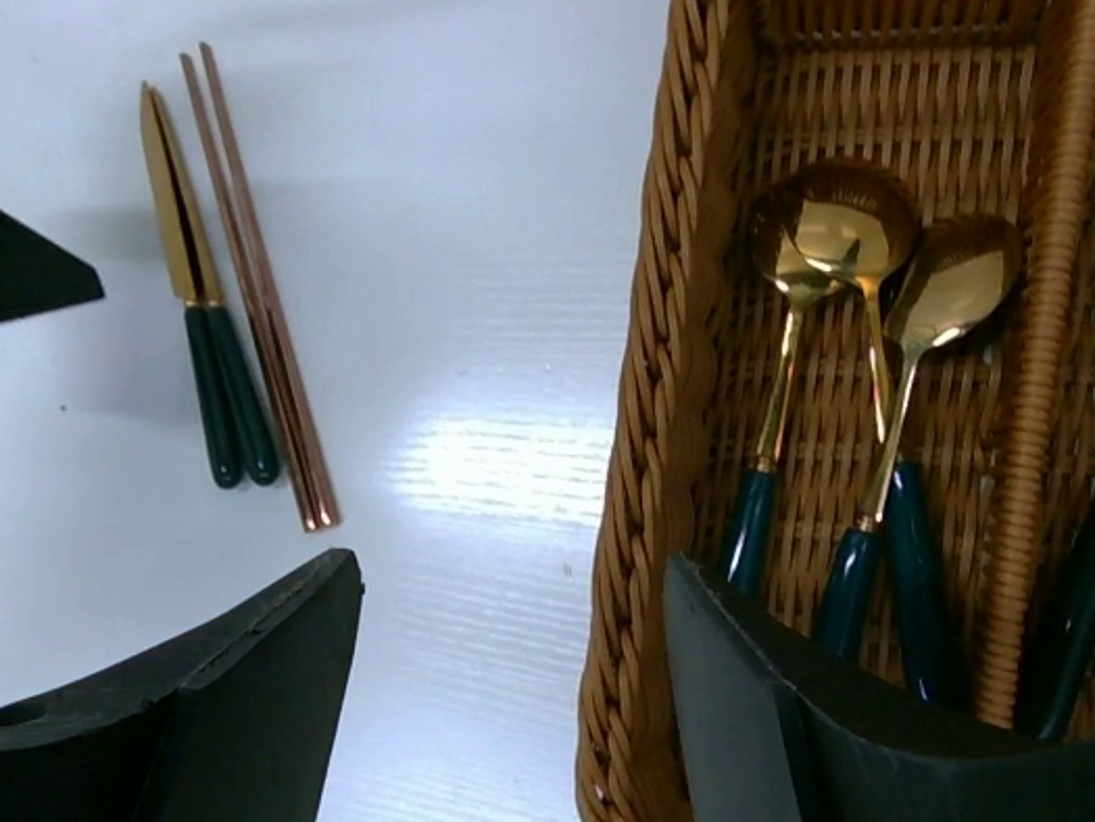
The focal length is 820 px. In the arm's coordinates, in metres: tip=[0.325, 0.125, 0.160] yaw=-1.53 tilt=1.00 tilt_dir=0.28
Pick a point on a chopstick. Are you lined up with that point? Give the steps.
Chopstick: at (309, 476)
Spot straight below the gripper: (629, 560)
Gap right in the picture ~ -0.148 m
Gap up in the picture ~ 0.032 m
Picture right, in the arm's axes = (cos(yaw), sin(yaw)) = (cos(-1.53), sin(-1.53)) = (0.041, -0.999)
Picture up, in the arm's axes = (-sin(yaw), cos(yaw)) = (0.999, 0.041)
Move = gap right * picture right + gap up * picture up = -0.148 * (0.041, -0.999) + 0.032 * (0.999, 0.041) = (0.026, 0.149) m
Goal = tip + move = (0.325, 0.125) + (0.026, 0.149) = (0.351, 0.274) m
Length of the move = sqrt(0.026**2 + 0.149**2) = 0.151 m
Lined up (within 0.02 m)? 0.151 >= 0.02, so no
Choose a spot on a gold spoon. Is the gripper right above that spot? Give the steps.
Gold spoon: at (968, 261)
Spot straight below the gripper: (629, 560)
Gap right in the picture ~ 0.094 m
Gap up in the picture ~ 0.088 m
Picture right, in the arm's axes = (cos(yaw), sin(yaw)) = (cos(-1.53), sin(-1.53)) = (0.041, -0.999)
Picture up, in the arm's axes = (-sin(yaw), cos(yaw)) = (0.999, 0.041)
Move = gap right * picture right + gap up * picture up = 0.094 * (0.041, -0.999) + 0.088 * (0.999, 0.041) = (0.092, -0.090) m
Goal = tip + move = (0.325, 0.125) + (0.092, -0.090) = (0.417, 0.035) m
Length of the move = sqrt(0.092**2 + (-0.090)**2) = 0.129 m
Lined up (within 0.02 m)? 0.129 >= 0.02, so no
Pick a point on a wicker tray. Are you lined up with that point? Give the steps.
Wicker tray: at (1018, 94)
Spot straight below the gripper: (629, 560)
Gap right in the picture ~ 0.111 m
Gap up in the picture ~ 0.144 m
Picture right, in the arm's axes = (cos(yaw), sin(yaw)) = (cos(-1.53), sin(-1.53)) = (0.041, -0.999)
Picture up, in the arm's axes = (-sin(yaw), cos(yaw)) = (0.999, 0.041)
Move = gap right * picture right + gap up * picture up = 0.111 * (0.041, -0.999) + 0.144 * (0.999, 0.041) = (0.148, -0.105) m
Goal = tip + move = (0.325, 0.125) + (0.148, -0.105) = (0.473, 0.020) m
Length of the move = sqrt(0.148**2 + (-0.105)**2) = 0.181 m
Lined up (within 0.02 m)? 0.181 >= 0.02, so no
